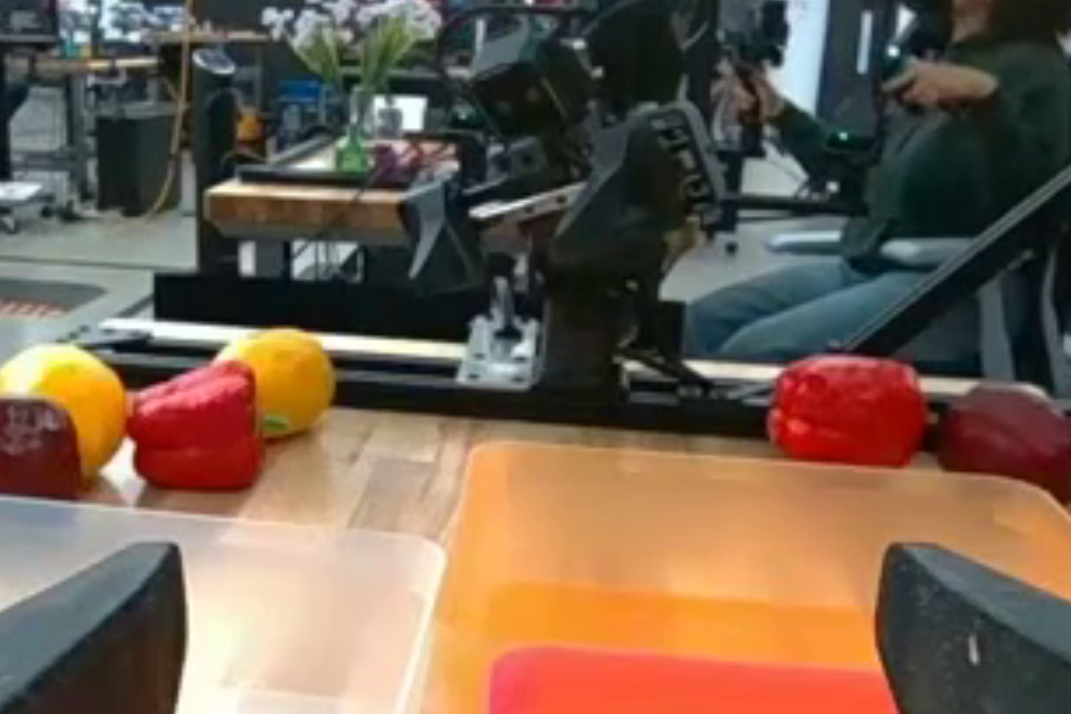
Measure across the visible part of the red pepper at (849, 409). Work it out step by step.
Real span ≈ 8.8 cm
Edges: (772, 404), (926, 415)
Span in the image = √((926 - 772)² + (415 - 404)²) = 154 px
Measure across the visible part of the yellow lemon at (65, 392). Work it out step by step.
Real span ≈ 7.1 cm
Edges: (21, 352), (119, 442)
Span in the image = √((119 - 21)² + (442 - 352)²) = 133 px
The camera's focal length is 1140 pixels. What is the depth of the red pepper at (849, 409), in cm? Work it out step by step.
Distance = focal length · real span / span in the image = 1140 · 8.8 / 154 = 65.1 cm
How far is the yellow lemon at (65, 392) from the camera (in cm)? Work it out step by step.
Distance = focal length · real span / span in the image = 1140 · 7.1 / 133 = 60.9 cm
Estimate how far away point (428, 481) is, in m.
0.658
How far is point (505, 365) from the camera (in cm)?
81.5
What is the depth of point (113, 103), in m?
5.517
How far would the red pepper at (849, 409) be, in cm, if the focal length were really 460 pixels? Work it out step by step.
Distance = focal length · real span / span in the image = 460 · 8.8 / 154 = 26.3 cm
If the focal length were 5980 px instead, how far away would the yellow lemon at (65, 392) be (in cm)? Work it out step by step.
Distance = focal length · real span / span in the image = 5980 · 7.1 / 133 = 319.2 cm
